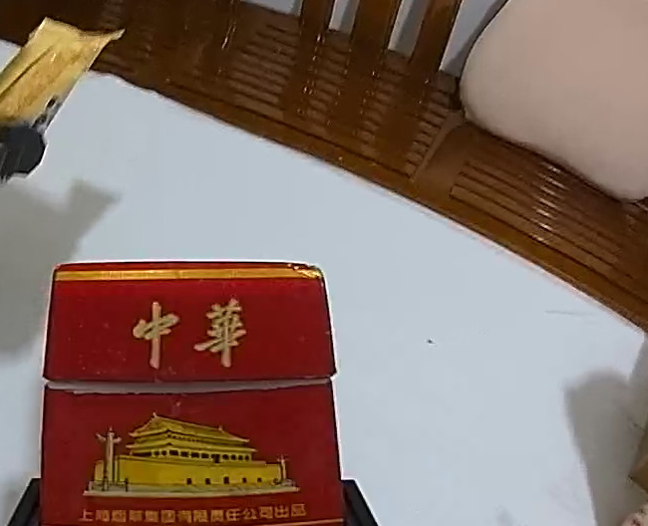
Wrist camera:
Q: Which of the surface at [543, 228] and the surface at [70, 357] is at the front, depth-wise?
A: surface at [70, 357]
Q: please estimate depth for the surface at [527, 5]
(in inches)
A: 40
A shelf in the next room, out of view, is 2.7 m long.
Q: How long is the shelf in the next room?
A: 2.7 m
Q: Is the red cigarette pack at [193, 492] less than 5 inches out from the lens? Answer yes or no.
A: yes
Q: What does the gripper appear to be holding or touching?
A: It appears to be holding a red pack with gold Chinese characters and a picture of a building on it.
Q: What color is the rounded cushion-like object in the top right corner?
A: It is a pale pinkish beige.
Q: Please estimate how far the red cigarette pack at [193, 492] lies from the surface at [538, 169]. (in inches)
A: 42
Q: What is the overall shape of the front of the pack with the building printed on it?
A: Roughly rectangular
